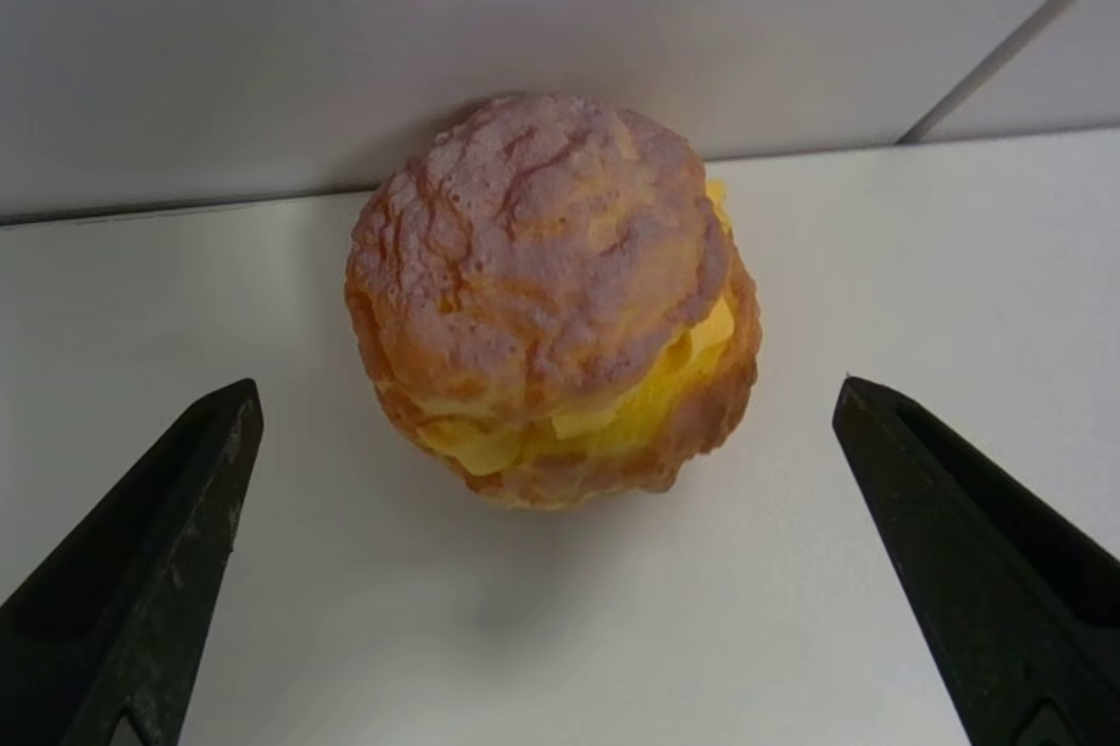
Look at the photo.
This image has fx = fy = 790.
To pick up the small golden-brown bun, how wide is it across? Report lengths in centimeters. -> 6.7 centimeters
